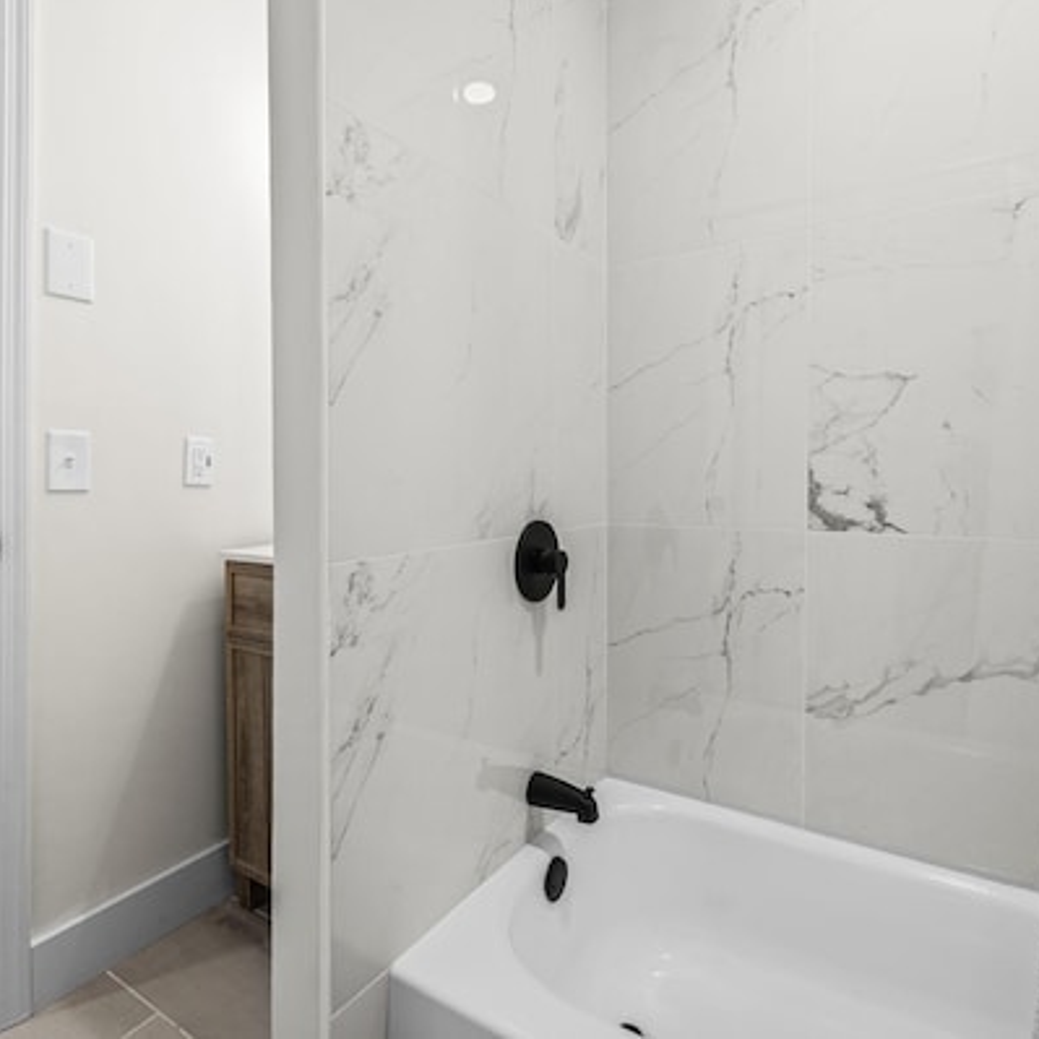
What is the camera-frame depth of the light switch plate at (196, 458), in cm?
173.5
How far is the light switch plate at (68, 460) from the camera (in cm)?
145.1
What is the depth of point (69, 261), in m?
1.45
